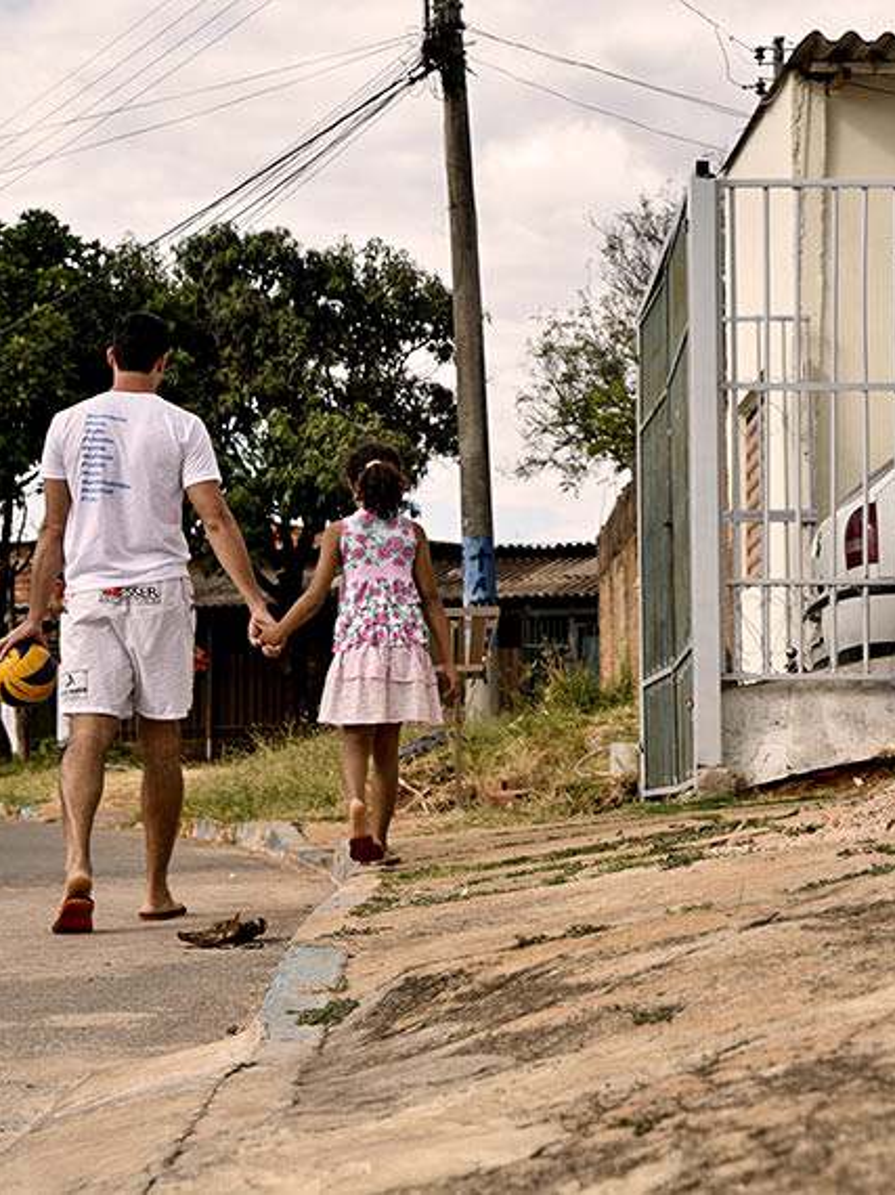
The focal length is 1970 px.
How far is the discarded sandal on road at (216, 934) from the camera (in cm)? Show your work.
Endpoints: (177, 938), (267, 926)
Physical size: about 27.2 cm
Size in pixels = sqrt((267 - 177)^2 + (938 - 926)^2) = 91 px
Distance from the camera = focal length * physical size / size in pixels = 1970 * 27.2 / 91 = 588.8 cm
